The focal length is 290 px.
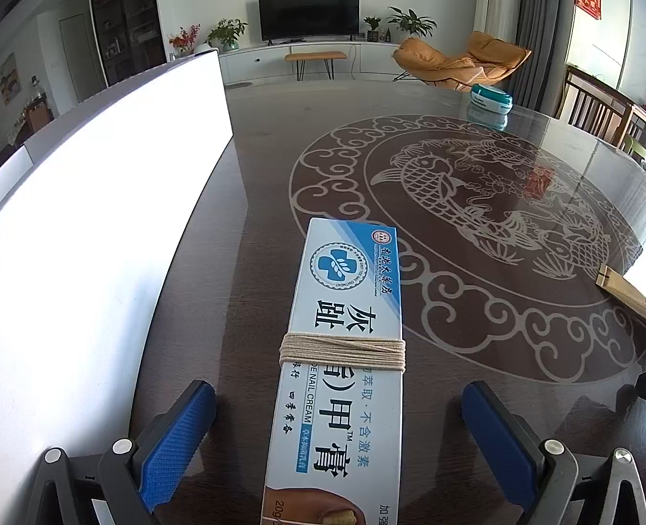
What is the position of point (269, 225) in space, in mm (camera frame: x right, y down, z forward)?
(-30, -21, 164)

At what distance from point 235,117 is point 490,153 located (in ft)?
0.918

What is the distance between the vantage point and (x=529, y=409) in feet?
0.296

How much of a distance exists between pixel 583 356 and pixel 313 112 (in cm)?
32.9

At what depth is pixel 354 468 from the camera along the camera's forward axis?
5.8cm

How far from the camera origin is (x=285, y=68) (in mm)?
2128

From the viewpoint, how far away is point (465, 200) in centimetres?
18.2

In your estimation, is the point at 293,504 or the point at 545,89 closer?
the point at 293,504

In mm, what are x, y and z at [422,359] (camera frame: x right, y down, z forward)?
(41, 39, 110)

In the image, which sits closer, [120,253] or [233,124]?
[120,253]

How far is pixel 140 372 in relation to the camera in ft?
0.338

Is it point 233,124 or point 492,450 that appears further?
point 233,124

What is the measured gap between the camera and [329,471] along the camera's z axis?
5.8 cm

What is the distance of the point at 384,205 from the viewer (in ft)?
0.581

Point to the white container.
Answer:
(83, 256)

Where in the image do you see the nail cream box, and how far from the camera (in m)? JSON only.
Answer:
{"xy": [340, 394], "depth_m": 0.071}

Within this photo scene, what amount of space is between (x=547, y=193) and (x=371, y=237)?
0.208 m

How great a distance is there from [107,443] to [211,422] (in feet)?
0.145

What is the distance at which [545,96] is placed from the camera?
5.084 ft
